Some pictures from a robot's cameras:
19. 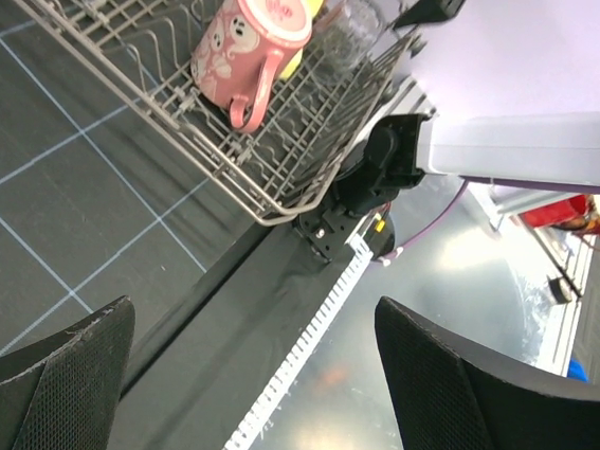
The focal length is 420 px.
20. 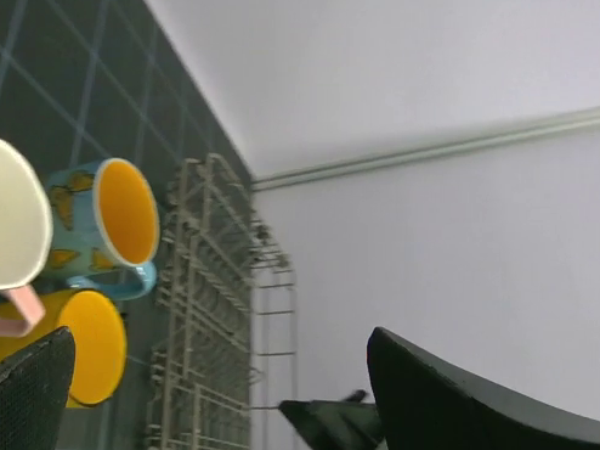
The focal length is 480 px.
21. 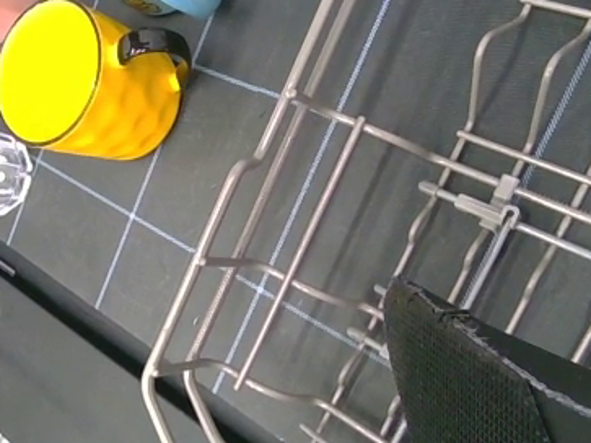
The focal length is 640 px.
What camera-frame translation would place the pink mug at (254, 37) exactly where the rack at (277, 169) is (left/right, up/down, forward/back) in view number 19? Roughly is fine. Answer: right 3 centimeters, down 10 centimeters and forward 11 centimeters
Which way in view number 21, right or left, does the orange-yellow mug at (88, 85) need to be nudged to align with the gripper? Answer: right
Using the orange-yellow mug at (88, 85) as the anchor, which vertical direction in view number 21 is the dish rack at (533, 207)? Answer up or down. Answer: down
